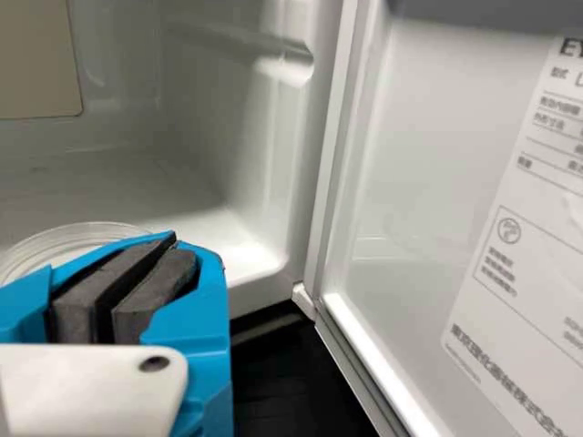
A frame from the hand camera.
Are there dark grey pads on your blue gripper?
Yes, your blue gripper has dark grey pads on it.
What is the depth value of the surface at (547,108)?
12.6 cm
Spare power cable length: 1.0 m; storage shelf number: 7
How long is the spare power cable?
The spare power cable is 1.0 m long.
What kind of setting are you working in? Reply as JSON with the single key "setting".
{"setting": "open white chamber with a hinged door"}
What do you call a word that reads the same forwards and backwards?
A word that reads the same in both directions is called a palindrome.
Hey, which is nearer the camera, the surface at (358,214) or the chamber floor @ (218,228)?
the surface at (358,214)
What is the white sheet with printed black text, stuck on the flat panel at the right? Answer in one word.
Label
